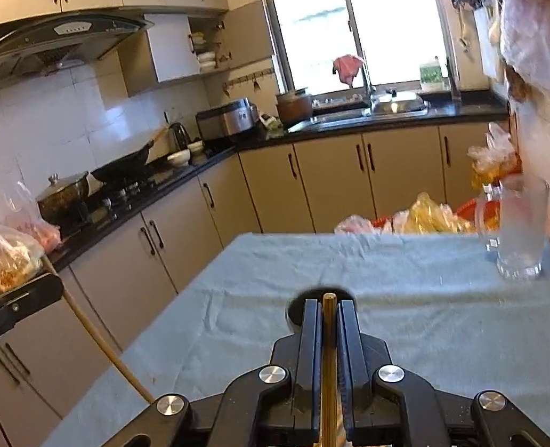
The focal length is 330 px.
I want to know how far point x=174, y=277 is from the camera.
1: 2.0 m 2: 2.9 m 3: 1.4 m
3
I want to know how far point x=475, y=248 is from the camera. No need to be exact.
0.5 m.
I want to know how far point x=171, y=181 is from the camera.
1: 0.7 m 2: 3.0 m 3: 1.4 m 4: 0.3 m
3
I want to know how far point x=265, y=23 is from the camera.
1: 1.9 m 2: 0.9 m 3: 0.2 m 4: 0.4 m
1
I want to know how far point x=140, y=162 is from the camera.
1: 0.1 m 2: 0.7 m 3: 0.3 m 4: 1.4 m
4
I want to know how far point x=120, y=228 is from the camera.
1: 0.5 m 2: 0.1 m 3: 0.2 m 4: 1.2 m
4
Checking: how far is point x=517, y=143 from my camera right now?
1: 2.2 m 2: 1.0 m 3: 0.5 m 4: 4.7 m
2
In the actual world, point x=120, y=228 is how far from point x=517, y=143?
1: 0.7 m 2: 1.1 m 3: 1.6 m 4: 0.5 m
3
